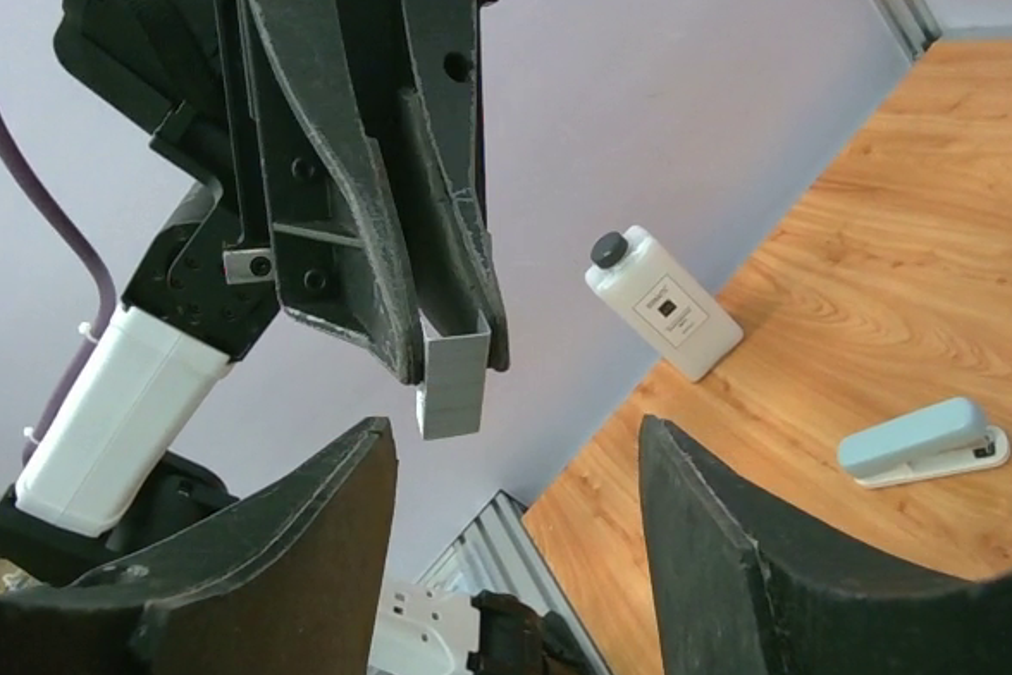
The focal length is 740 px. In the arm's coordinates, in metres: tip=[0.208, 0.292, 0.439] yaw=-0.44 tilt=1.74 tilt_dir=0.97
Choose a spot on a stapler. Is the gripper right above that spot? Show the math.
Stapler: pixel (940, 439)
Spot straight below the gripper: (486, 434)
Offset right in the image ≈ 0.048 m
Offset up in the image ≈ 0.245 m
Image right, in the arm's axes = (cos(yaw), sin(yaw)) = (cos(-0.44), sin(-0.44)) = (0.905, -0.426)
Image up, in the arm's axes = (-sin(yaw), cos(yaw)) = (0.426, 0.905)
Move = offset right × image right + offset up × image up = 0.048 × (0.905, -0.426) + 0.245 × (0.426, 0.905) = (0.148, 0.201) m
New position = tip + move = (0.208, 0.292) + (0.148, 0.201) = (0.356, 0.493) m
Length of the move = √(0.148² + 0.201²) = 0.250 m
Lined up (within 0.02 m)? 0.250 ≥ 0.02, so no
